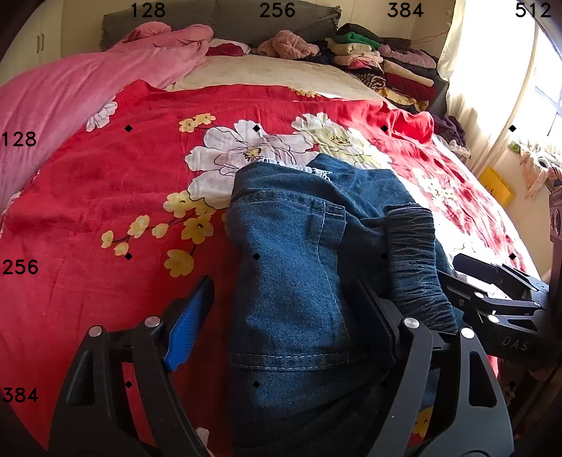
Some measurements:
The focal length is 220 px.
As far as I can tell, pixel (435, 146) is 0.409 metres from the camera.
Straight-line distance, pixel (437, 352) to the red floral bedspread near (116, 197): 0.257 metres.
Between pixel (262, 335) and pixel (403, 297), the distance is 0.071 metres.
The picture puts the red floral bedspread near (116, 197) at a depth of 0.166 metres.
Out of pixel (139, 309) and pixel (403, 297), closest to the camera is pixel (403, 297).
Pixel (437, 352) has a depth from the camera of 0.054 metres.
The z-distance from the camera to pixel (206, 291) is 0.105 metres.
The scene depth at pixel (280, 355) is 0.072 metres.
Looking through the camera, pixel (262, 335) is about 0.076 metres away.
